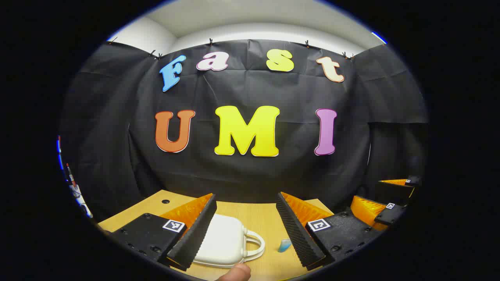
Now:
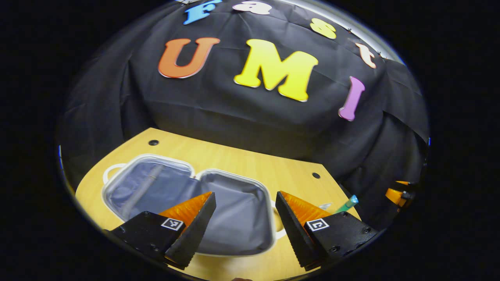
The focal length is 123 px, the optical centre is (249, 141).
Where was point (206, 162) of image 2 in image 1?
hidden
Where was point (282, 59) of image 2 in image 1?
[247, 122]
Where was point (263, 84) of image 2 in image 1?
[237, 151]
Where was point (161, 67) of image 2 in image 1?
[158, 142]
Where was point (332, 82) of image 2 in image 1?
[299, 125]
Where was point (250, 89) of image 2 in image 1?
[229, 157]
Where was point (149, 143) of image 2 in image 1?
[162, 201]
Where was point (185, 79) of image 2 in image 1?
[179, 153]
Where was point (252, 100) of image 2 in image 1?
[232, 166]
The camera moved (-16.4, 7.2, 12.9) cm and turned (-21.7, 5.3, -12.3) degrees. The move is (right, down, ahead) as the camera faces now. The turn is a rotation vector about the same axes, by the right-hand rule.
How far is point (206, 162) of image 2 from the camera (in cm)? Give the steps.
Same point in image 1: hidden, so can't triangulate
Estimated depth ≈ 44.4 cm
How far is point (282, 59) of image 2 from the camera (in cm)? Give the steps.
Same point in image 1: (247, 122)
Lens distortion: too large to triangulate
Estimated depth ≈ 42.3 cm
